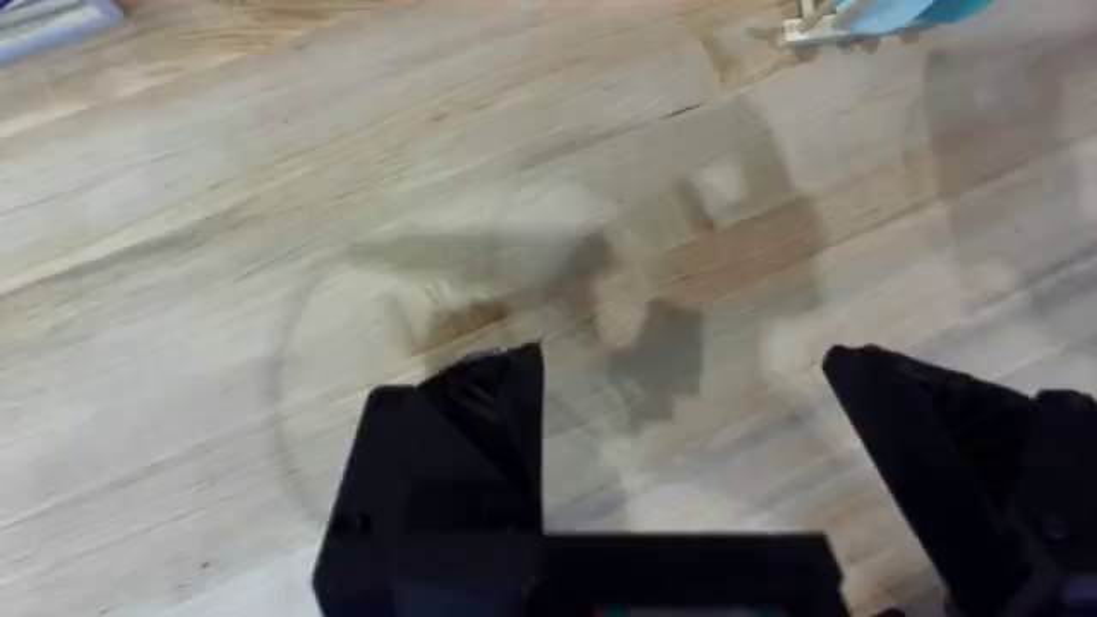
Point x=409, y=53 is zero centimetres above the table.
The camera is forty-four centimetres above the table.
